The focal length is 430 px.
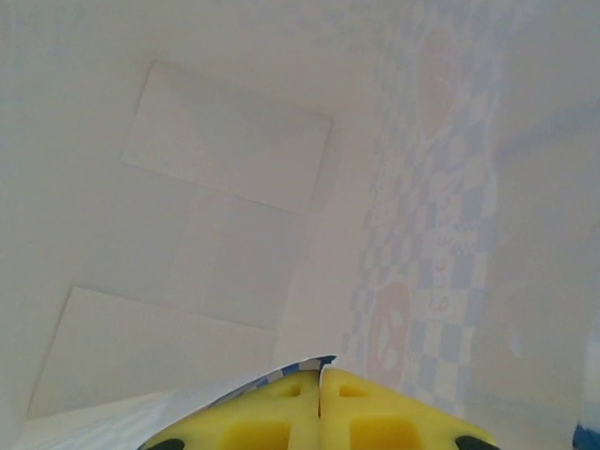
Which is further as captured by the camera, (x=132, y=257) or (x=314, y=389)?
(x=132, y=257)

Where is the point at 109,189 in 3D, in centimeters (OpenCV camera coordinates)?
(-14.4, -2.7, 32.8)

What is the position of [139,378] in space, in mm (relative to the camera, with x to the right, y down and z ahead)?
(-118, 113, 316)

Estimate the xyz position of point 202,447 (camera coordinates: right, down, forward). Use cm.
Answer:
(-1.4, 3.2, 6.1)

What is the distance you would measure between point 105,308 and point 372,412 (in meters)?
0.294

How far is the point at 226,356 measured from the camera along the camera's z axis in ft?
1.060

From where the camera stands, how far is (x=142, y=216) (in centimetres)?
32.7

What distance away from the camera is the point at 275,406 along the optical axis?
7.2cm

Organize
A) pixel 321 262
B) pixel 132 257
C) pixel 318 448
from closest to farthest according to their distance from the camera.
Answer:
pixel 318 448
pixel 132 257
pixel 321 262

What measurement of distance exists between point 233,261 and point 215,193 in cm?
5.6

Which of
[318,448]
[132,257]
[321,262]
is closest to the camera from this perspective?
[318,448]

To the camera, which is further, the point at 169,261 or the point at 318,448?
the point at 169,261

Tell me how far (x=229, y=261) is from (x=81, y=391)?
14.4 cm

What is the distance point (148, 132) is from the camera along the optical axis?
339 mm

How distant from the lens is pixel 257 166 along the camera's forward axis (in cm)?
35.3

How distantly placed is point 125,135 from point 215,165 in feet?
0.238

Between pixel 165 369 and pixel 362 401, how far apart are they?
10.94 inches

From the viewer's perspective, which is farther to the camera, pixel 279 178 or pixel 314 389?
pixel 279 178

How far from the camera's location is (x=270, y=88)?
35.9cm

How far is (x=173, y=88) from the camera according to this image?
34.9cm

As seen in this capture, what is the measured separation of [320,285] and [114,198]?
0.172m

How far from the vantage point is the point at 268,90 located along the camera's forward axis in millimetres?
361

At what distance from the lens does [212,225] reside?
0.337 m
